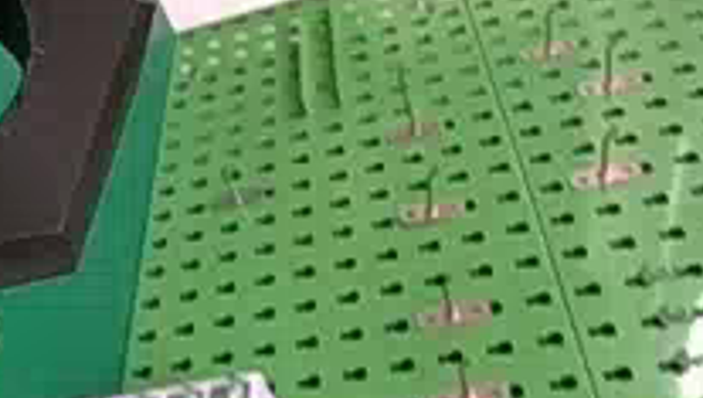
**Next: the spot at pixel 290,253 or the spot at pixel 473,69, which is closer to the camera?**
spot at pixel 290,253

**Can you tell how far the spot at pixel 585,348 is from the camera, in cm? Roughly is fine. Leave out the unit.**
73

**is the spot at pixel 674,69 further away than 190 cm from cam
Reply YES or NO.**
NO

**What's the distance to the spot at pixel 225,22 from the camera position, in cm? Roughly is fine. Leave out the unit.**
132

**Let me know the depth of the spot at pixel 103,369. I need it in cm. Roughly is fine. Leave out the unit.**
79

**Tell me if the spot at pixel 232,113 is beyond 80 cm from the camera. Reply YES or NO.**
YES

